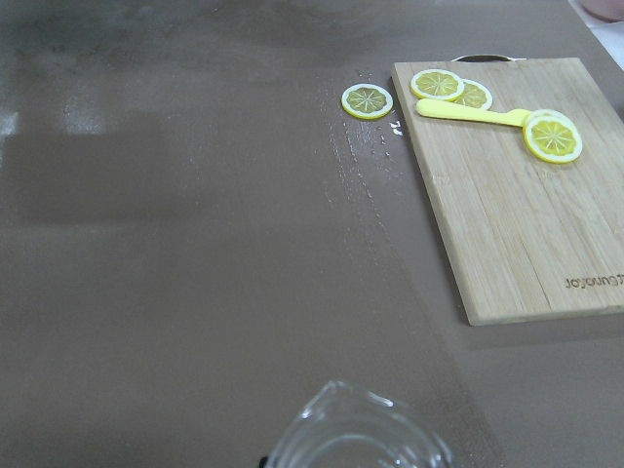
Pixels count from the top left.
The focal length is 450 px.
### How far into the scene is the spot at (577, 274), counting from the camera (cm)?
38.5 centimetres from the camera.

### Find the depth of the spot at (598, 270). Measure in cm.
About 38.9 centimetres.

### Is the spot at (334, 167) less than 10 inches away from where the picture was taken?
No

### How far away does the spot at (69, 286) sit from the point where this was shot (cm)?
Its depth is about 37.5 centimetres.

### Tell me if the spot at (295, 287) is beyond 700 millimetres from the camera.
No

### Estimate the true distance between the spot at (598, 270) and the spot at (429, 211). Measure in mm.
Looks like 152 millimetres.

